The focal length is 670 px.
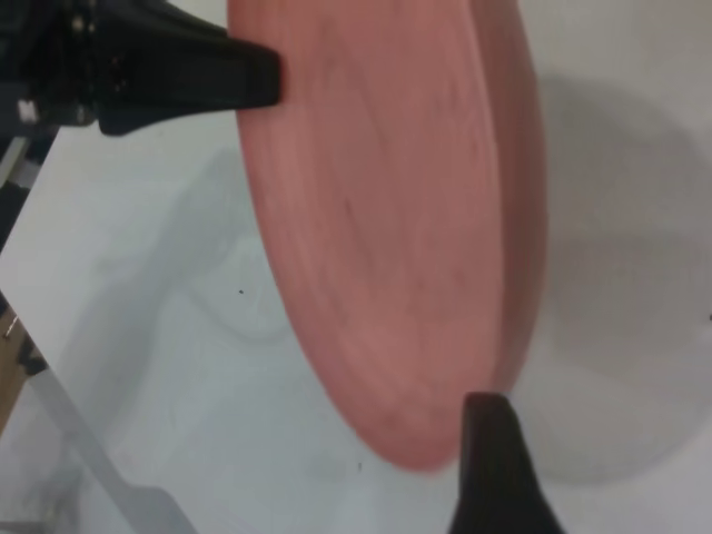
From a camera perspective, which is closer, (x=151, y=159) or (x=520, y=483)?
(x=520, y=483)

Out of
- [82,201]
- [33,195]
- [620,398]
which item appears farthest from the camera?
[33,195]

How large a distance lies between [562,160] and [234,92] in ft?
0.530

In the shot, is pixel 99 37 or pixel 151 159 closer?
pixel 99 37

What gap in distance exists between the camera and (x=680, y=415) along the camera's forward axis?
0.264 m

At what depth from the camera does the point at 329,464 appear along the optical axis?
370 millimetres

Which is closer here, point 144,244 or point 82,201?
point 144,244

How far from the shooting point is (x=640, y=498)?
0.867 feet

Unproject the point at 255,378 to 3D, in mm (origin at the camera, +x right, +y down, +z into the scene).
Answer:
(-60, 68, 430)

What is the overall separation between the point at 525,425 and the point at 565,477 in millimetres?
28

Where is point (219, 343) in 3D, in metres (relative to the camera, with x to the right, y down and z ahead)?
(-0.090, 0.049, 0.464)

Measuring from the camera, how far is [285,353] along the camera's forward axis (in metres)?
0.419

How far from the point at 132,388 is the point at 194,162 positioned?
0.186 m

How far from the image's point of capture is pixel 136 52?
261mm

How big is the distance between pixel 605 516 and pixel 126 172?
51.0 centimetres

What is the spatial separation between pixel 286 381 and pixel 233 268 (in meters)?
0.106

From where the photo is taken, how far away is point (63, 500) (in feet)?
4.095

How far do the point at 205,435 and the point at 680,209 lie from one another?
12.28 inches

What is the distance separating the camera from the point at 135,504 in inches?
43.51

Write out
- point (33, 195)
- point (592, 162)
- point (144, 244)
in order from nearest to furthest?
point (592, 162)
point (144, 244)
point (33, 195)

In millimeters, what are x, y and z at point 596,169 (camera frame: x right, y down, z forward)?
(115, -48, 318)

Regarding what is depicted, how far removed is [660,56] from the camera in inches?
12.34

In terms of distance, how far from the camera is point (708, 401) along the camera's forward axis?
0.850 feet
